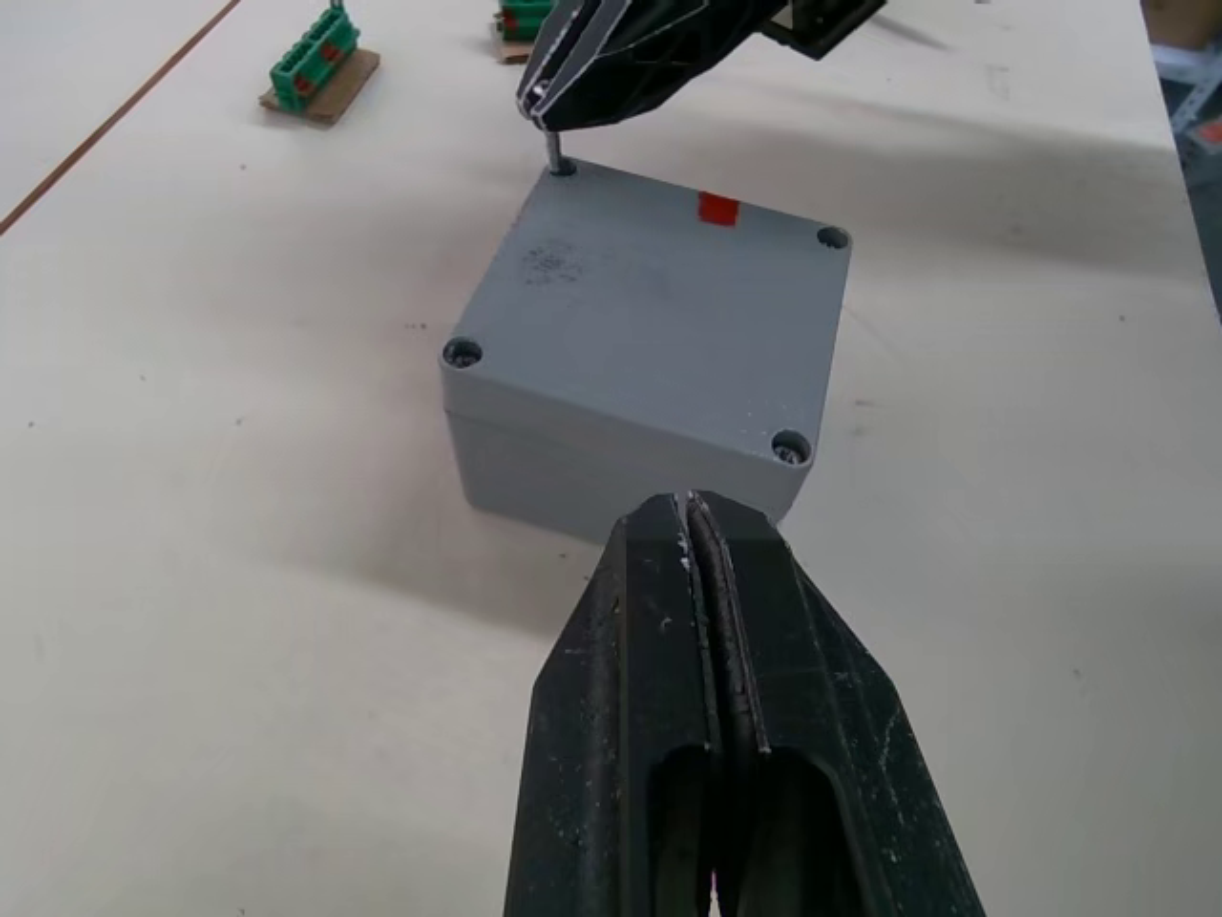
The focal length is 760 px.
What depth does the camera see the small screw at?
~17.7 cm

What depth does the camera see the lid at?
~15.6 cm

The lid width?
~7.3 cm

